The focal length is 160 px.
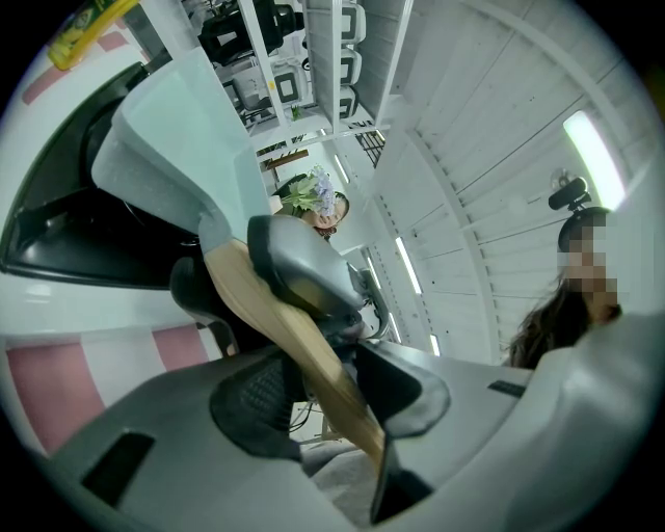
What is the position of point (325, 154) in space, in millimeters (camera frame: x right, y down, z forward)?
(-198, -3487, 4273)

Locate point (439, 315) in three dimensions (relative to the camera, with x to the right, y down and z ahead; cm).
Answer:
(222.8, 101.6, 285.1)

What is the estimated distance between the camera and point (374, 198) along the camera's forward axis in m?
3.809

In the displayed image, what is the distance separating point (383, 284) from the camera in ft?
16.178

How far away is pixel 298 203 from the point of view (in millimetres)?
439

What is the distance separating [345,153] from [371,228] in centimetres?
247.9

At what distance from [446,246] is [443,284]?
0.740 m

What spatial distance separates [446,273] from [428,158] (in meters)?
1.852

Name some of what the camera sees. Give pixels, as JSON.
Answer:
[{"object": "handle", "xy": [302, 344]}, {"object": "pan", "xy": [178, 147]}]

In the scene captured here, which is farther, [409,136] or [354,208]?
[354,208]

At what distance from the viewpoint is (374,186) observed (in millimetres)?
3480

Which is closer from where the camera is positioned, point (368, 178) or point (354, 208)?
point (368, 178)

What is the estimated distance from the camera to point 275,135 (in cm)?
123.2

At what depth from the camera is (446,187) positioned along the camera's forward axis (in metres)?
1.642

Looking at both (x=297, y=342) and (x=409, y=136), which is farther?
(x=409, y=136)

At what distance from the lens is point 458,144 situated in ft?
4.164

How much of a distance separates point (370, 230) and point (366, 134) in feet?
9.341

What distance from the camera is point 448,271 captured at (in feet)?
7.553
